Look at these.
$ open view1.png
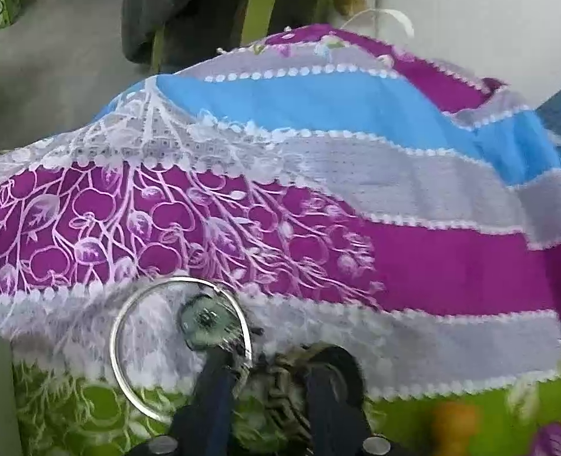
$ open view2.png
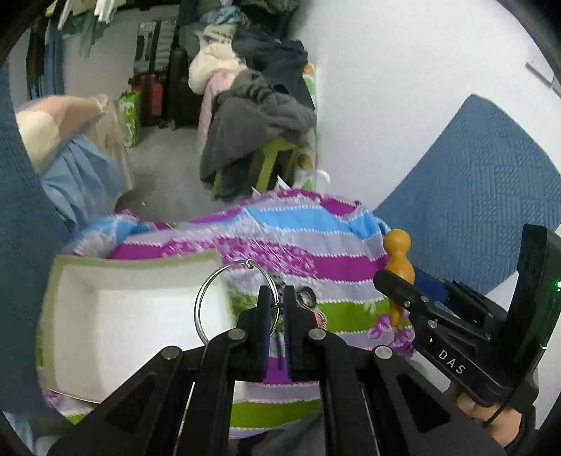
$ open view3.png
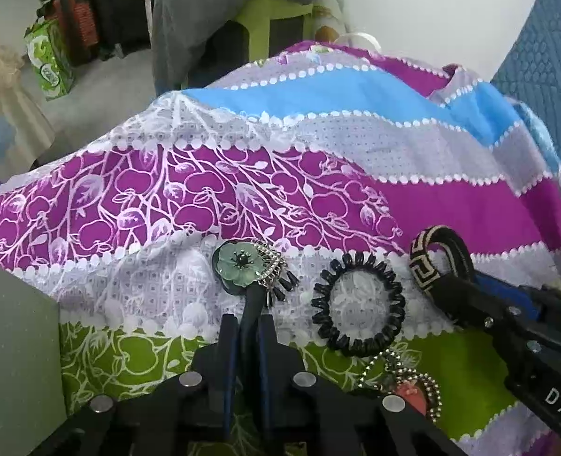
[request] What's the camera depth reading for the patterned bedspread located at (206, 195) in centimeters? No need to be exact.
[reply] 15 cm
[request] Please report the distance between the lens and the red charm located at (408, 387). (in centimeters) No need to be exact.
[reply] 11 cm
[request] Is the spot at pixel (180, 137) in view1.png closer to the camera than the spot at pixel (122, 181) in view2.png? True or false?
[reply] True
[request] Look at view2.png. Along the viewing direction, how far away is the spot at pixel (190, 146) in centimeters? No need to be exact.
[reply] 126 cm
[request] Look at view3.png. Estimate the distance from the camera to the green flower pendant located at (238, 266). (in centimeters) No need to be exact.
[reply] 13 cm
